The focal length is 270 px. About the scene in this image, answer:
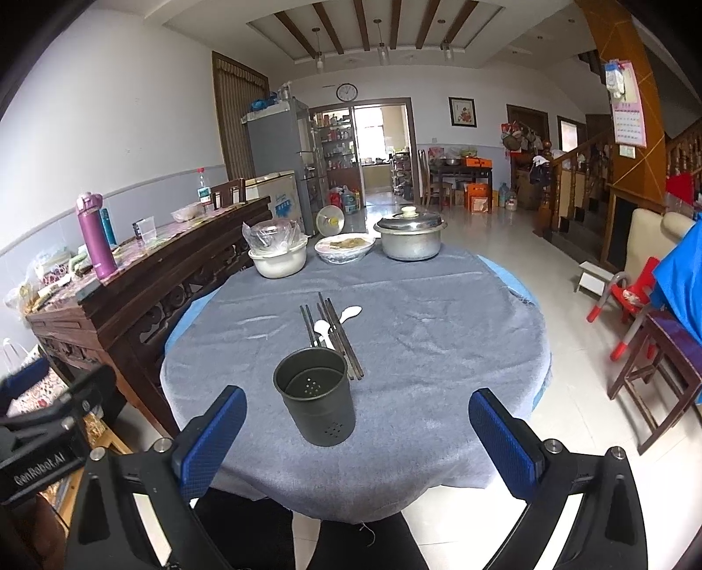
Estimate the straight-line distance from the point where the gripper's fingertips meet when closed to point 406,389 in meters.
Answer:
0.264

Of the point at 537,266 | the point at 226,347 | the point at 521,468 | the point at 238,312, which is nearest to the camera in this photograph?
the point at 521,468

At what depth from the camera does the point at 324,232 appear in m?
2.905

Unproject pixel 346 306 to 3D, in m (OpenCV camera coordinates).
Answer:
(-0.020, -0.007, 0.587)

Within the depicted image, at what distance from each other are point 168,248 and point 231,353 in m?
0.361

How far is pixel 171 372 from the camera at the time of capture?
1.457 feet

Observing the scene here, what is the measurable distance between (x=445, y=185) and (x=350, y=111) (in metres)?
2.134

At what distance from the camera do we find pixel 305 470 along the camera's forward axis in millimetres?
277

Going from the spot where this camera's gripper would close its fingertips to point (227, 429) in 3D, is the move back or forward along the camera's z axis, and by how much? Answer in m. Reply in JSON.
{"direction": "back", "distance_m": 0.038}

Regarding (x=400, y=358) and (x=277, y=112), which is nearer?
(x=400, y=358)

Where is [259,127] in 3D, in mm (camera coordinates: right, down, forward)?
(-1146, -2184, 2545)

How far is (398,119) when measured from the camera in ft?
12.959

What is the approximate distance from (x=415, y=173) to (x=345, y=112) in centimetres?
171.9

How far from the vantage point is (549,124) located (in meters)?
3.264

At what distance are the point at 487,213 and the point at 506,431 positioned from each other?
4.410 metres

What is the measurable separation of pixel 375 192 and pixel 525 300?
497.8 cm

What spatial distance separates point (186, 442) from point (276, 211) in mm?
2362

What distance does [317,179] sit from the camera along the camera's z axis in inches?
137.23

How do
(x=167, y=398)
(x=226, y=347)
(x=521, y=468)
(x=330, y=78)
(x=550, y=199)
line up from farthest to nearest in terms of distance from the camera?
1. (x=330, y=78)
2. (x=550, y=199)
3. (x=226, y=347)
4. (x=167, y=398)
5. (x=521, y=468)

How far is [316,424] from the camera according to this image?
0.278 metres

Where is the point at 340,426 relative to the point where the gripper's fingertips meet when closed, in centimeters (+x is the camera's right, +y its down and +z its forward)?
(-1.9, 10.0, 16.4)

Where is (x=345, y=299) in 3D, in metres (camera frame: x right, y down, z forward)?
(-0.024, -0.023, 0.614)

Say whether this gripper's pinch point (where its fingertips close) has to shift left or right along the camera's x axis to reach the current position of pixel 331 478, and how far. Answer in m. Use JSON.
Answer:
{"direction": "left", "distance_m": 0.029}

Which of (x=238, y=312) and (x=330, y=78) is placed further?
(x=330, y=78)

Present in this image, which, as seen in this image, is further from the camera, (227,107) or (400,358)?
(227,107)

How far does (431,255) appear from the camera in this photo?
758 millimetres

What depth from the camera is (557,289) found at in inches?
64.41
